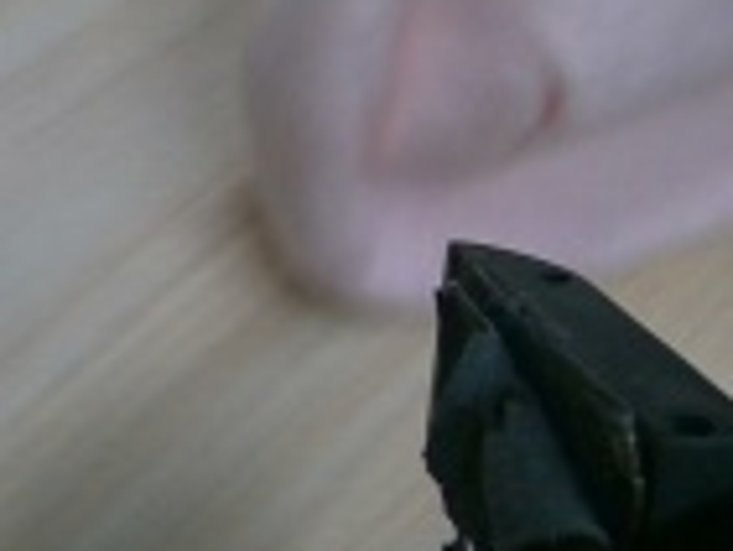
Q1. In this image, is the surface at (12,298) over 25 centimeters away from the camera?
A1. nope

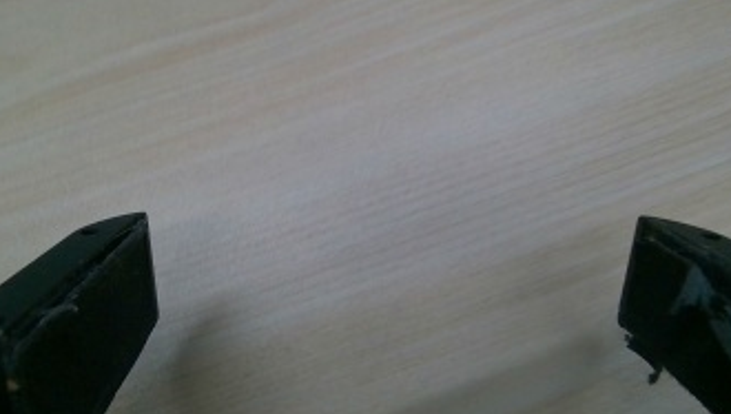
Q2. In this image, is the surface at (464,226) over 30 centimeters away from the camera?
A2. nope

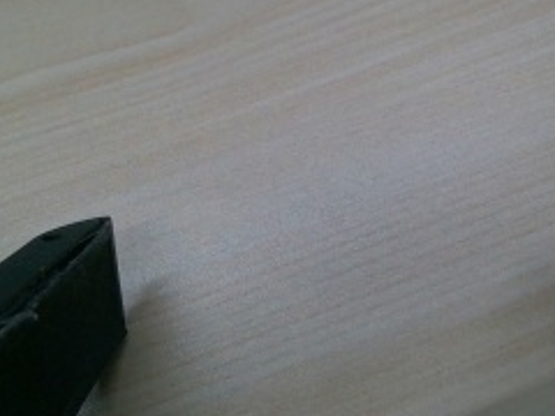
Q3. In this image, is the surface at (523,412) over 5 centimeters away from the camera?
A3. yep

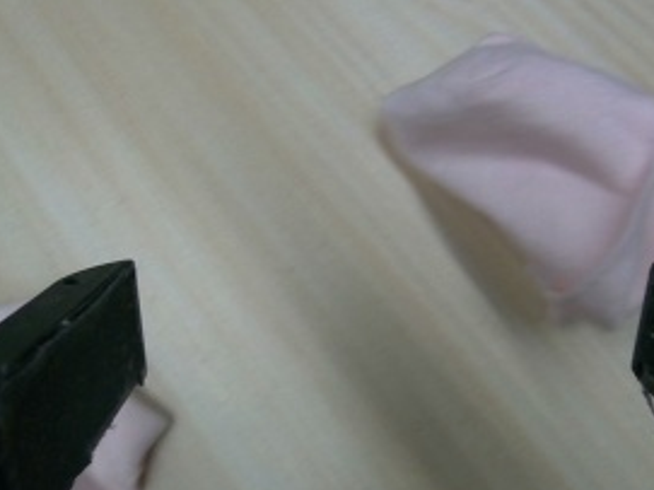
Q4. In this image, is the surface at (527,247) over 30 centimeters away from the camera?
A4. nope

